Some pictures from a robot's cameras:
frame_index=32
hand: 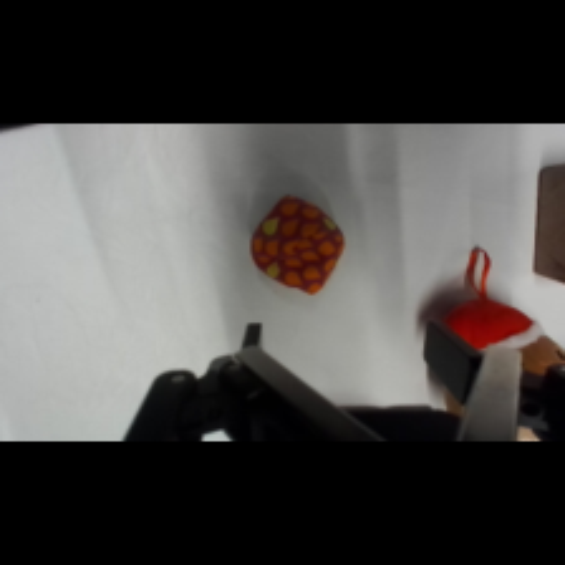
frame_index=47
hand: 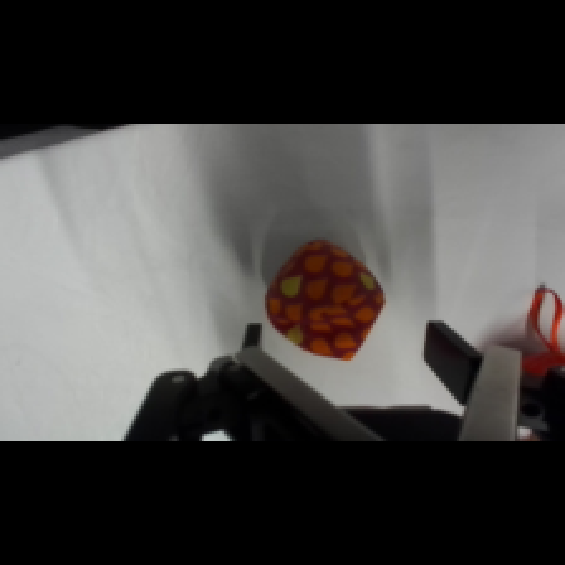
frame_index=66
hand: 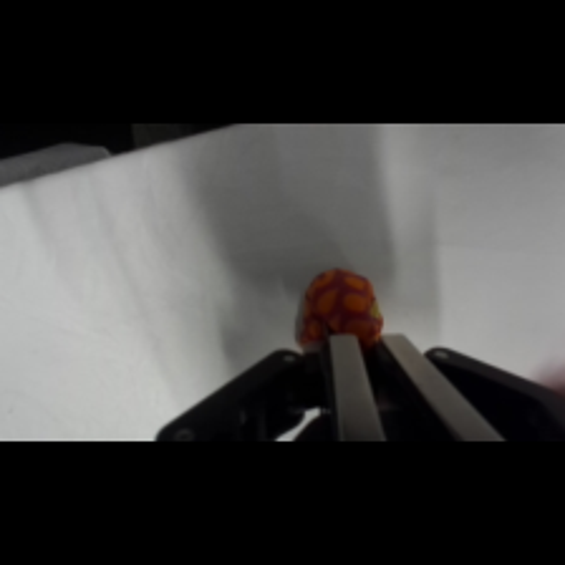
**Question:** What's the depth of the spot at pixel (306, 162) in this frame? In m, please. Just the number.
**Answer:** 0.160

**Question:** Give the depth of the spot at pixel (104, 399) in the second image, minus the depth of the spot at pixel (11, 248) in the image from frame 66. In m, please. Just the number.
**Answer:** 0.065

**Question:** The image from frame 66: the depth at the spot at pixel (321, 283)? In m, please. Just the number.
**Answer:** 0.151

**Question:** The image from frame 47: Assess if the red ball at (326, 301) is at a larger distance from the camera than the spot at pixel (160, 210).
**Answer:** No

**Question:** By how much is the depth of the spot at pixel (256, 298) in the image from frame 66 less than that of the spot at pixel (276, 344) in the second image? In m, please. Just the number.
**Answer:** 0.042

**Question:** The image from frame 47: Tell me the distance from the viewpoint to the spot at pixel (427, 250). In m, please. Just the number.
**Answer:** 0.201

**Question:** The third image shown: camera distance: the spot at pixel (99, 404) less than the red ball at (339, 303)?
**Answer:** No

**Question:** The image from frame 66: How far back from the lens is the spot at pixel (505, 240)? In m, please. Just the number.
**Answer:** 0.169

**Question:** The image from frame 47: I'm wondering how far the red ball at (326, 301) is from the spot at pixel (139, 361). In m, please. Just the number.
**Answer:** 0.156

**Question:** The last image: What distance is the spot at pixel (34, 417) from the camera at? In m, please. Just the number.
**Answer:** 0.207

